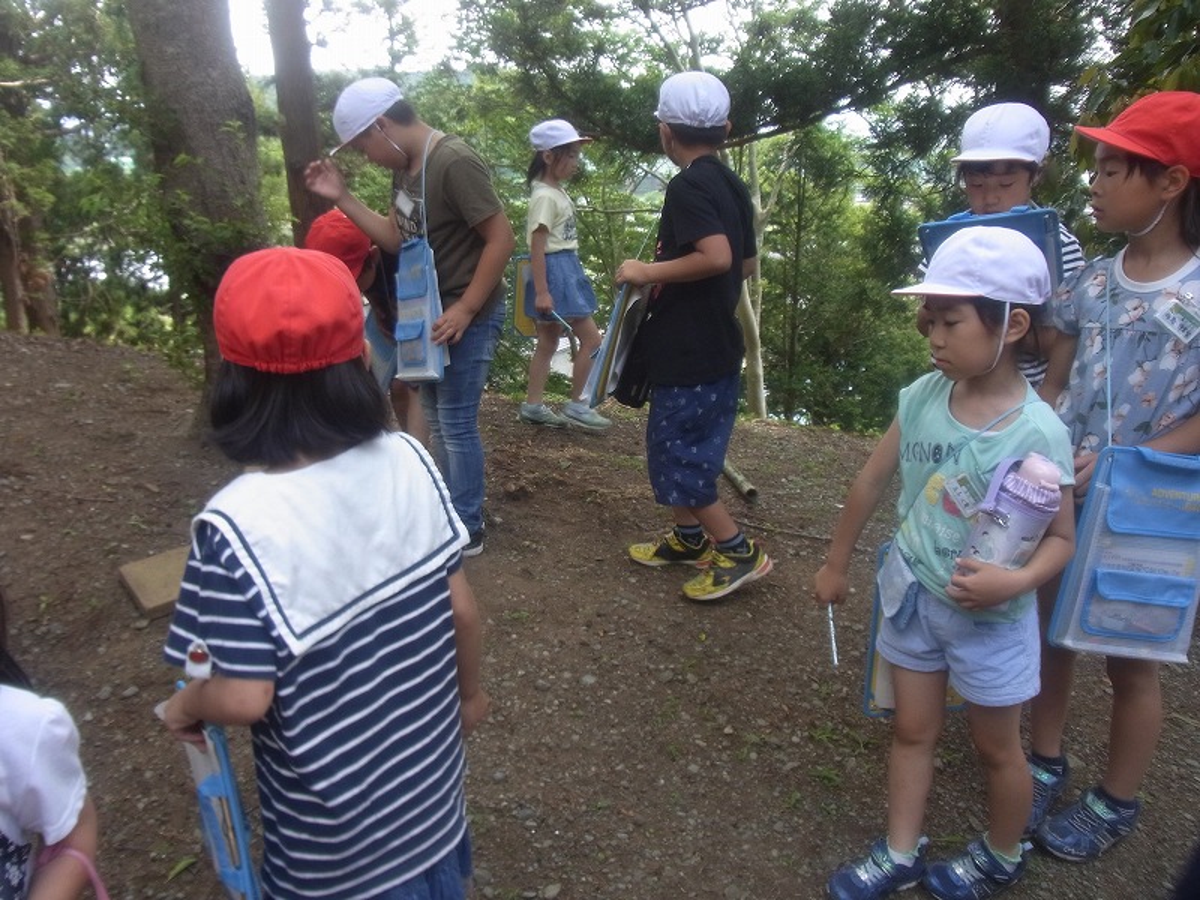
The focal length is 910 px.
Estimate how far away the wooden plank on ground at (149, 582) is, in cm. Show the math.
Opposite edges: (155, 554), (155, 617)
Physical size ≈ 21.6 cm
Size in the image = 617 - 554 = 63 px
Depth = focal length * physical size / size in the image = 910 * 21.6 / 63 = 312.0 cm
